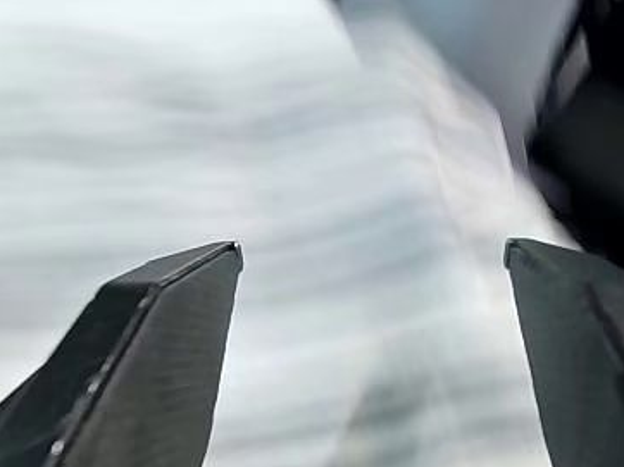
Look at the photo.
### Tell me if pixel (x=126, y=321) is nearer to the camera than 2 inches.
Nope

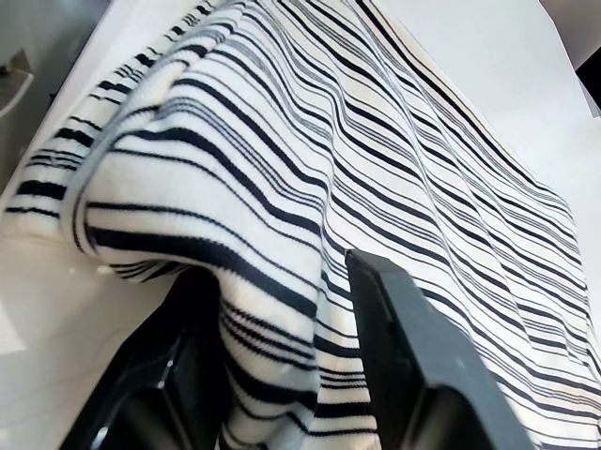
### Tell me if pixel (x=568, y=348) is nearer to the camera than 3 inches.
Nope

